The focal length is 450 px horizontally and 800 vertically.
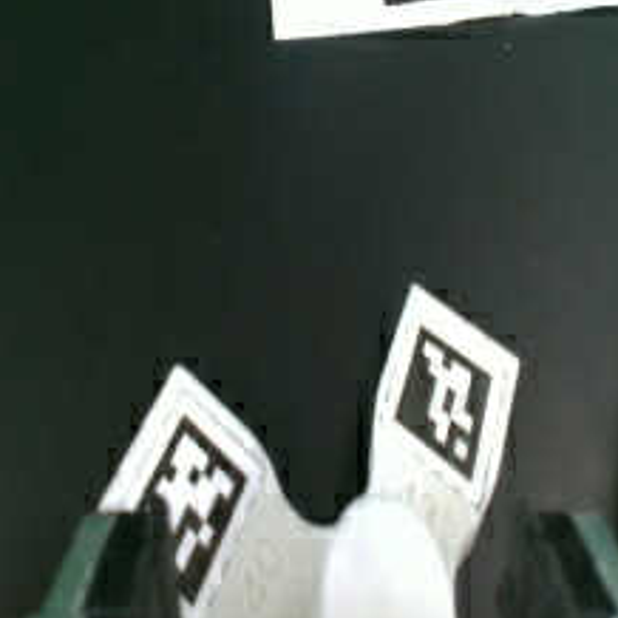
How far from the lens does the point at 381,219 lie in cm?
15.5

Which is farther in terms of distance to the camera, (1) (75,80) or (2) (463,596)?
(1) (75,80)

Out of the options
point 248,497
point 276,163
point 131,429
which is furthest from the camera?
point 276,163

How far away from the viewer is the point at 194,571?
3.84 inches

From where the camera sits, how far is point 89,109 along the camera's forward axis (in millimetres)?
178

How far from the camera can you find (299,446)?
123 millimetres

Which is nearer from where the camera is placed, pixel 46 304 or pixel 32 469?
pixel 32 469

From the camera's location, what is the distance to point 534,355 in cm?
13.4

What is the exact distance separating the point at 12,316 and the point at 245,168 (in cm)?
7.8

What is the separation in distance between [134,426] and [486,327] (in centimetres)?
10.5

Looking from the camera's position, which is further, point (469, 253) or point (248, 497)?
point (469, 253)

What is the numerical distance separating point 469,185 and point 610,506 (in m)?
0.074

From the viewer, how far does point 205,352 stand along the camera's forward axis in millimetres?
134

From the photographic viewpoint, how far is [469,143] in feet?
0.559

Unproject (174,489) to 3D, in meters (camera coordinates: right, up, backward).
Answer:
(-0.031, -0.024, -0.105)

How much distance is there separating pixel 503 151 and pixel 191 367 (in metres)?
0.122

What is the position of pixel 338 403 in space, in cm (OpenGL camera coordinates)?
(0.9, -1.5, -12.8)

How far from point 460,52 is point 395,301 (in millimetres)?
88

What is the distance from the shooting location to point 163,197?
6.26 inches

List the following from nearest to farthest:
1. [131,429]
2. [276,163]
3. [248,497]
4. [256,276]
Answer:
[248,497]
[131,429]
[256,276]
[276,163]

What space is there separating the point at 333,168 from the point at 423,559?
0.109 meters

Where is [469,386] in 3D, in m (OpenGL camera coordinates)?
(0.041, -0.011, -0.115)

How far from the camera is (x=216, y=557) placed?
9.9 cm
